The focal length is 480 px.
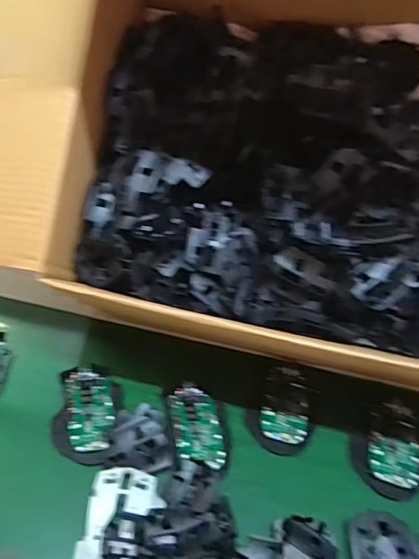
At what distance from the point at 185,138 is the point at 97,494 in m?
0.356

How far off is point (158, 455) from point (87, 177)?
0.296 metres

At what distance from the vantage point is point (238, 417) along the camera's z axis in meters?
0.517

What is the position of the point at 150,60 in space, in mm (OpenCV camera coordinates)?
(-66, -235, 538)

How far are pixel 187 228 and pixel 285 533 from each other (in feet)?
1.009

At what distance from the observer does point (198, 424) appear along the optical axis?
1.620ft

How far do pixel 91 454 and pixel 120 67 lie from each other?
0.409 meters

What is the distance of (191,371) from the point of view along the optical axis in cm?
78.9

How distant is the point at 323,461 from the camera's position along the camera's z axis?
19.11 inches

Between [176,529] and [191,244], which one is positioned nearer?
[176,529]

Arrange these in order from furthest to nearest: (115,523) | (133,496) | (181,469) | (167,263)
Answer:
(167,263)
(181,469)
(133,496)
(115,523)

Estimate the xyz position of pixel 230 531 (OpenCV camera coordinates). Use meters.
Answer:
(0.018, 0.217, 0.399)

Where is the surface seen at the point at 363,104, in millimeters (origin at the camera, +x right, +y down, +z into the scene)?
(158, -181, 541)

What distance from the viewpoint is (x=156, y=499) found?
1.379ft

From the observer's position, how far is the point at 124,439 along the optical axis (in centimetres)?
44.7

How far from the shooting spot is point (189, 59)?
531 mm

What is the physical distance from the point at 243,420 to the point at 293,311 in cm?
13.3

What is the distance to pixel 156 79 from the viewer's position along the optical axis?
1.738 feet

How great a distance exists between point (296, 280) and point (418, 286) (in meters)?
0.128

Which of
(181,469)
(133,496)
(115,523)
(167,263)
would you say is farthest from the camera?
(167,263)

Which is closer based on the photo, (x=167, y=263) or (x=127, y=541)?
(x=127, y=541)

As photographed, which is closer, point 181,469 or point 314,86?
point 181,469

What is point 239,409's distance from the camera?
1.711 feet
